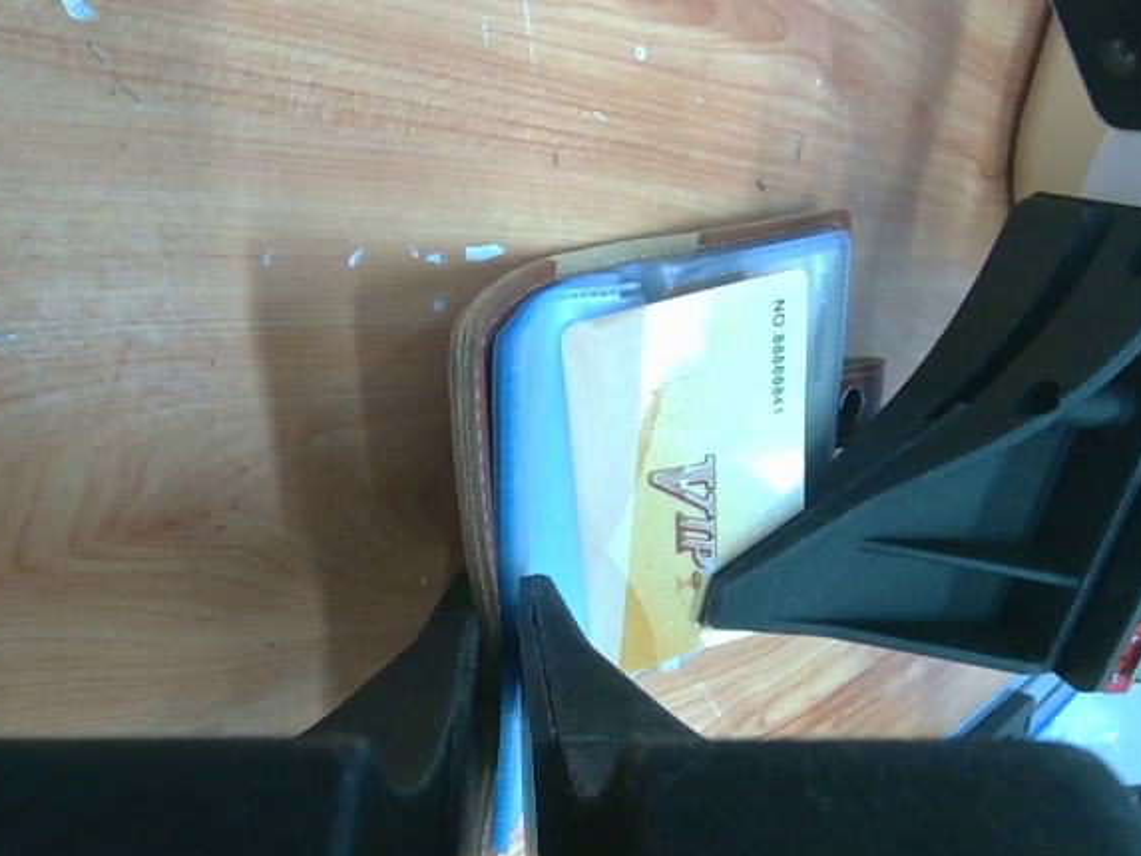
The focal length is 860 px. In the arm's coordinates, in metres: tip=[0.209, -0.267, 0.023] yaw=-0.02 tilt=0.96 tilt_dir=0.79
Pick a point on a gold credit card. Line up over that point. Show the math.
Gold credit card: pixel (687, 367)
Spot straight below the gripper: (445, 568)
Gap right in the image ≈ 0.048 m
Gap up in the image ≈ 0.036 m
Image right, in the arm's axes = (cos(yaw), sin(yaw)) = (cos(-0.02), sin(-0.02)) = (1.000, -0.020)
Image up, in the arm's axes = (-sin(yaw), cos(yaw)) = (0.020, 1.000)
Move = gap right · image right + gap up · image up = 0.048 · (1.000, -0.020) + 0.036 · (0.020, 1.000) = (0.049, 0.035) m
New position = tip + move = (0.209, -0.267) + (0.049, 0.035) = (0.258, -0.232) m
Length of the move = √(0.049² + 0.035²) = 0.060 m
Lined up to begin with (within 0.02 m)? 0.060 ≥ 0.02, so no
